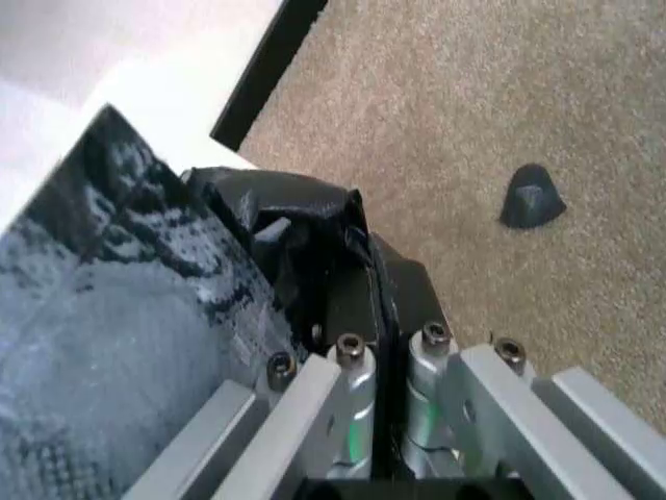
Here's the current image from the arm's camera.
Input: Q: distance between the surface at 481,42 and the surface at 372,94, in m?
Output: 0.127 metres
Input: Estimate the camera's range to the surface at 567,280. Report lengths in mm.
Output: 257 millimetres
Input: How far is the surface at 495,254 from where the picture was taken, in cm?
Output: 29.4 centimetres
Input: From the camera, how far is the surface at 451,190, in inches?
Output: 12.9 inches
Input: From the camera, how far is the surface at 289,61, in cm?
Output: 51.8 centimetres
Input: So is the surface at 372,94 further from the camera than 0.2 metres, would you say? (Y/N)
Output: Y
